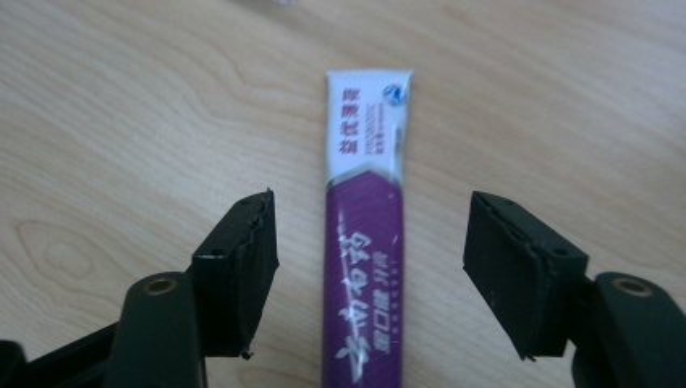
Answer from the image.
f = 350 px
The point at [513, 133] is at a depth of 7.3 inches.
The camera sees the purple-and-white plastic tube at [364, 243] at a depth of 5.6 inches.
A straight line from the point at [162, 348] to the purple-and-white plastic tube at [364, 243] would be 3.8 inches long.
The estimated distance from the point at [513, 133] to the point at [251, 364] is 6.7 inches.
The nearer to the camera, of the point at [251, 364] and the point at [478, 115], is the point at [251, 364].
The range from the camera to the point at [578, 175] is 7.0 inches.
Looking at the point at [146, 99] and the point at [162, 348], what sits nearer the lens is the point at [162, 348].
In camera coordinates, the point at [309, 304] has a depth of 6.1 inches.
